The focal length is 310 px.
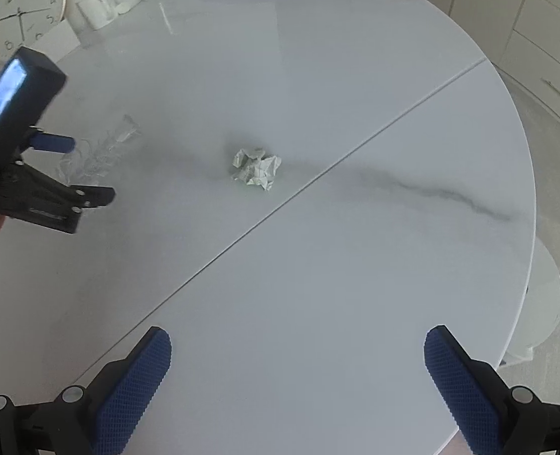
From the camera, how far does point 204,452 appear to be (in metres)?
0.190

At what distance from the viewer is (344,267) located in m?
0.240

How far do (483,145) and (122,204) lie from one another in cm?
39.3

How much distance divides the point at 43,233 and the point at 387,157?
1.315ft

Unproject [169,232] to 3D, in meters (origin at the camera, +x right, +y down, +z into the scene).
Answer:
(-0.102, 0.004, 0.273)

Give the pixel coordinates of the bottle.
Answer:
(99,150)

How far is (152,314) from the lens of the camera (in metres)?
0.242

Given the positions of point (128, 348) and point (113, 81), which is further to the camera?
point (113, 81)

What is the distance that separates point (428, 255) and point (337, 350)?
10.8cm

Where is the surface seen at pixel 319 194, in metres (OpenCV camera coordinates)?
(0.035, -0.029, 0.271)

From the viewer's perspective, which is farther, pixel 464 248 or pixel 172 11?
pixel 172 11

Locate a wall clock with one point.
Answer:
(19, 13)

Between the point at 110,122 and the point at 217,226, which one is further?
the point at 110,122

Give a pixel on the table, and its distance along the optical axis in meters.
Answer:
(347, 263), 0.241 meters

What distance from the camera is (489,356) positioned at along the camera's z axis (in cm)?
19.3

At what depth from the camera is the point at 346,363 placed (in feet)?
0.687

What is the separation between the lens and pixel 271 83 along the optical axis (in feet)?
1.125

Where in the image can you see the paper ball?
(256,169)

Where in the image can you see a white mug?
[96, 7]

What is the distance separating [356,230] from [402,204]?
0.164 feet

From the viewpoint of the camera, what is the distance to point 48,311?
0.255 meters

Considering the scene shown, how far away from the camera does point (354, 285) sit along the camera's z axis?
0.233 meters
